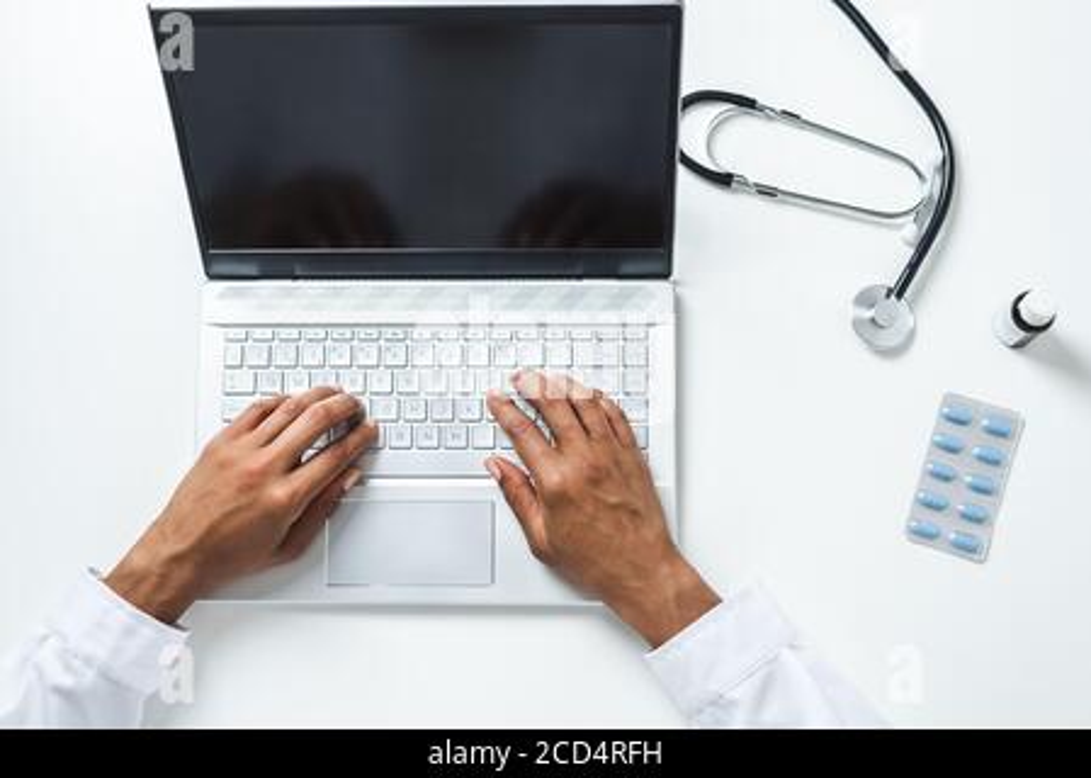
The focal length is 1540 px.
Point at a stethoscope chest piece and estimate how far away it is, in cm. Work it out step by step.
Pixel: (883, 319)
Endpoints: (861, 292), (905, 346)
Apparent size = sqrt((905 - 861)^2 + (346 - 292)^2) = 70 px
True size ≈ 5.1 cm
Distance from the camera = focal length * true size / apparent size = 1540 * 5.1 / 70 = 112.2 cm
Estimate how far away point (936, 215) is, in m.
1.142
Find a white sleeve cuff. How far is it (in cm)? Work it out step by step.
Pixel: (722, 650)
Endpoints: (666, 689), (778, 611)
Apparent size = sqrt((778 - 666)^2 + (689 - 611)^2) = 136 px
True size ≈ 9.5 cm
Distance from the camera = focal length * true size / apparent size = 1540 * 9.5 / 136 = 107.6 cm
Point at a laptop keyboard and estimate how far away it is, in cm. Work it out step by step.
Pixel: (436, 380)
Endpoints: (227, 380), (645, 380)
Apparent size = 645 - 227 = 418 px
True size ≈ 30.7 cm
Distance from the camera = focal length * true size / apparent size = 1540 * 30.7 / 418 = 113.1 cm
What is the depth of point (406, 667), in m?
1.102
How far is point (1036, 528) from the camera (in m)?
1.120
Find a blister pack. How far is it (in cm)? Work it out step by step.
Pixel: (965, 477)
Endpoints: (946, 550), (985, 404)
Apparent size = sqrt((985 - 946)^2 + (550 - 404)^2) = 151 px
True size ≈ 11.0 cm
Distance from the camera = focal length * true size / apparent size = 1540 * 11.0 / 151 = 112.2 cm
